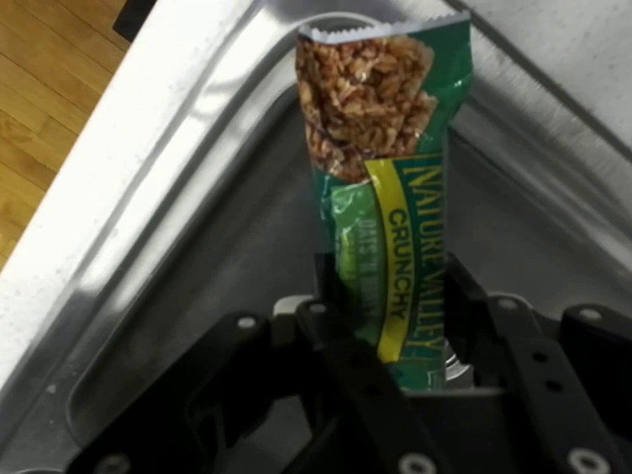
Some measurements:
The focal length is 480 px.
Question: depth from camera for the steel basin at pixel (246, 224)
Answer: 13.5 inches.

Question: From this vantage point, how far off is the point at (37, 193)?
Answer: 48.0 inches.

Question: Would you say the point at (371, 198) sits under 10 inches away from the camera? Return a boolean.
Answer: True

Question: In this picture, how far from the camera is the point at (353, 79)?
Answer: 5.0 inches.

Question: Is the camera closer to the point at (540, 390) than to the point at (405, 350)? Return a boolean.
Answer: True

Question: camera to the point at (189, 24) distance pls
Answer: 9.9 inches.

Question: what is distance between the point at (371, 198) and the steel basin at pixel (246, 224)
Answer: 8.5 inches.

